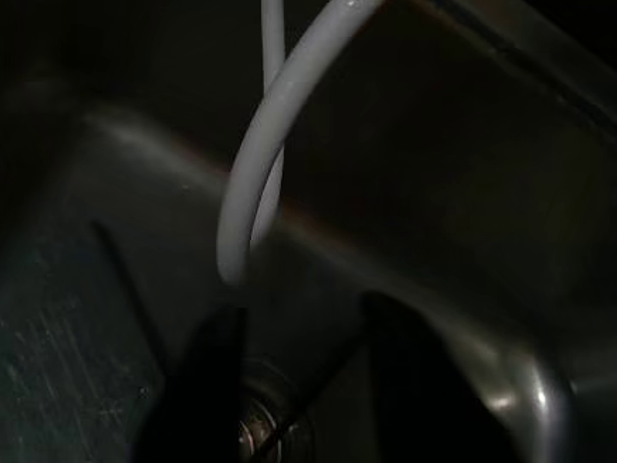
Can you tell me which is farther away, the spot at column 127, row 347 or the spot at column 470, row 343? spot at column 470, row 343
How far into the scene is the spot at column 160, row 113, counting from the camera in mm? 309
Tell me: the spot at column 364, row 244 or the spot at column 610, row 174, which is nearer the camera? spot at column 610, row 174
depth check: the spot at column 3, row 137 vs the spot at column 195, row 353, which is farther spot at column 3, row 137
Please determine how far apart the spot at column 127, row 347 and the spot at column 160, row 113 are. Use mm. 128
